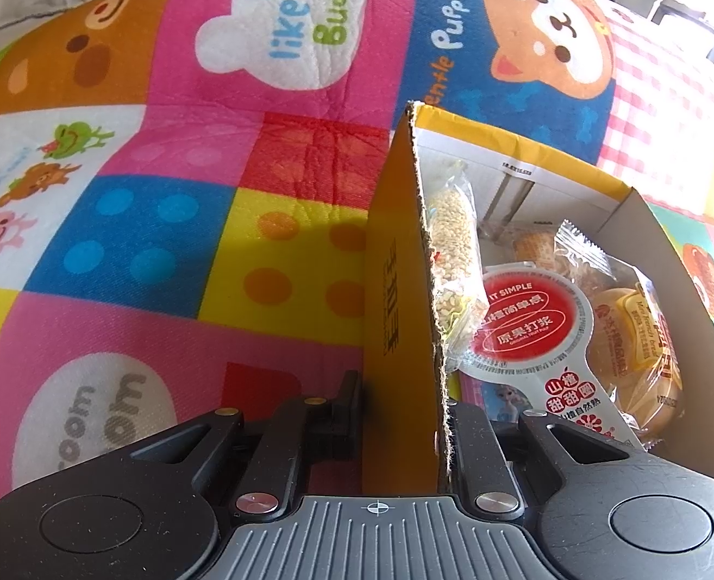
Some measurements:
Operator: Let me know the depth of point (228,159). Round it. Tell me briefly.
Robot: It's 0.25m away.
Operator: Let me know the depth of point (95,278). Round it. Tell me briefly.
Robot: It's 0.17m away.
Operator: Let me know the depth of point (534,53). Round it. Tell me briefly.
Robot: It's 0.28m away.
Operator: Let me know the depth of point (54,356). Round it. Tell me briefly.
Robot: It's 0.14m away.
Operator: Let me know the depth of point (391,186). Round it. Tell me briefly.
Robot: It's 0.16m away.
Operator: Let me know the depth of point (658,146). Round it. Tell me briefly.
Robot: It's 0.32m away.
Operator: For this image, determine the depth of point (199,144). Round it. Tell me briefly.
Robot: 0.25m from the camera.
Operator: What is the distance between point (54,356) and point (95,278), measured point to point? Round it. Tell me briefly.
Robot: Somewhere around 0.05m.
